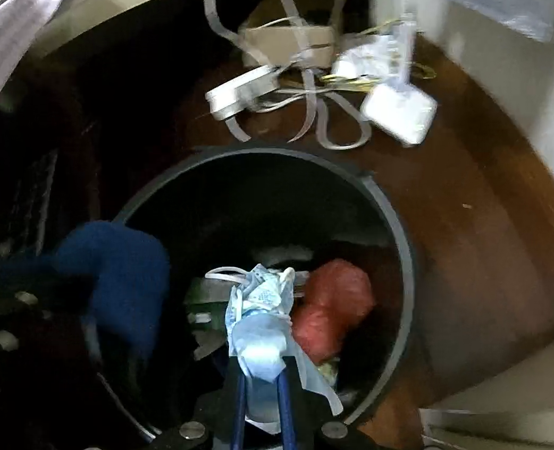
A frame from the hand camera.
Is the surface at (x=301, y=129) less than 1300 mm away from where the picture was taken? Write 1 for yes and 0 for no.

1

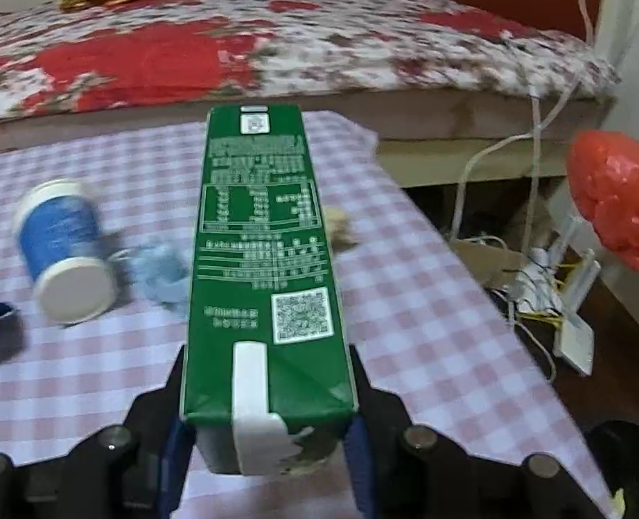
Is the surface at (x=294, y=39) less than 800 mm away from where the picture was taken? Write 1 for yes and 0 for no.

1

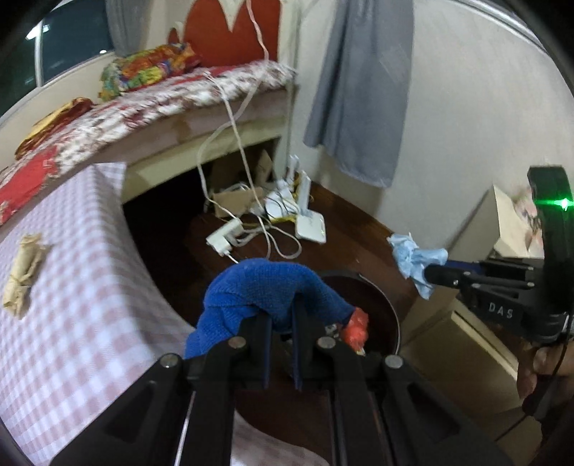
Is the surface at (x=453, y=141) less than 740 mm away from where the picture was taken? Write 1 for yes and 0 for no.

1

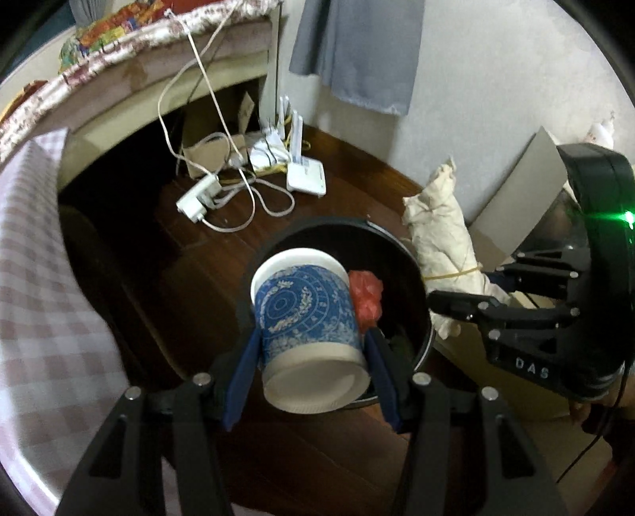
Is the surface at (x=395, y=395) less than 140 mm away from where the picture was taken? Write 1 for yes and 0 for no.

1

